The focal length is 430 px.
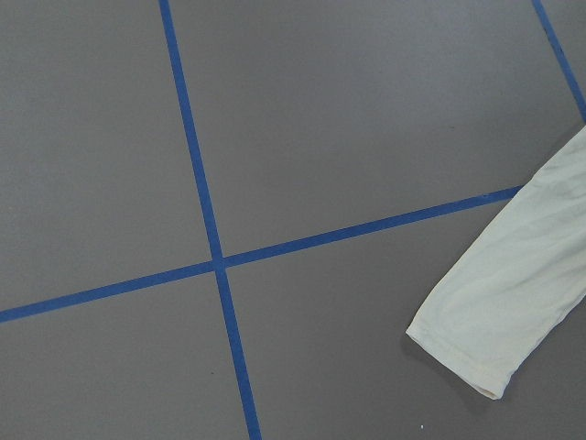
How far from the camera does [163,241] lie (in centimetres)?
39.5

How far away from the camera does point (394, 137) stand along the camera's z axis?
42.7cm

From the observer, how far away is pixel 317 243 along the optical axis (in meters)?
0.40

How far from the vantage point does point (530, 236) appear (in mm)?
404

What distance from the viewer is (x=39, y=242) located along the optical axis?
15.40 inches

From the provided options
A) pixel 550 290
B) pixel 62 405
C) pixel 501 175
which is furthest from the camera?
pixel 501 175

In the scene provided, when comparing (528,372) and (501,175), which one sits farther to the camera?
(501,175)

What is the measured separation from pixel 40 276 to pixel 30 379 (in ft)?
0.29

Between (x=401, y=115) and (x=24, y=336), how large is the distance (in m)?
0.41

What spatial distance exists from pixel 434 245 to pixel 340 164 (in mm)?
118

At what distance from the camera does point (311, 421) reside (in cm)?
36.3

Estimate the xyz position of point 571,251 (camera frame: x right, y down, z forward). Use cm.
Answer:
(26.2, 2.7, 40.0)

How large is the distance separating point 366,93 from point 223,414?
33.3 centimetres

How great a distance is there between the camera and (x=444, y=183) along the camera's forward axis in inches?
16.42

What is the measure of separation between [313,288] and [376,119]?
18.1 cm

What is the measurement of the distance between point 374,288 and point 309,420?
127mm

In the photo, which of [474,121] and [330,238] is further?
[474,121]

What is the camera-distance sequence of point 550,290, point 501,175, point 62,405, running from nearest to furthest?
1. point 62,405
2. point 550,290
3. point 501,175

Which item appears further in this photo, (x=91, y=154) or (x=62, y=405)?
(x=91, y=154)

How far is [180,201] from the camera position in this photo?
1.328 feet

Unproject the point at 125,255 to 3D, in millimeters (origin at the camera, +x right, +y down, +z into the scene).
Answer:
(-154, 30, 391)

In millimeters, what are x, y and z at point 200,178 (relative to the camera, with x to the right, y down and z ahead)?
(-90, -43, 411)

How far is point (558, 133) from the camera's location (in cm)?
43.4
